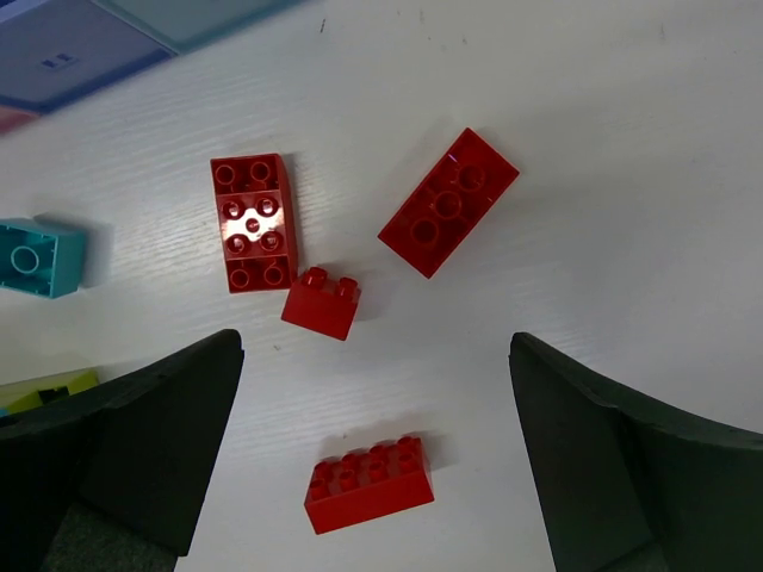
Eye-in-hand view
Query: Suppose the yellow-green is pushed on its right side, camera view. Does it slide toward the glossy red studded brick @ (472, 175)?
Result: no
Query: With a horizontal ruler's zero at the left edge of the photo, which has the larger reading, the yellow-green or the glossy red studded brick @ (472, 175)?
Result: the glossy red studded brick
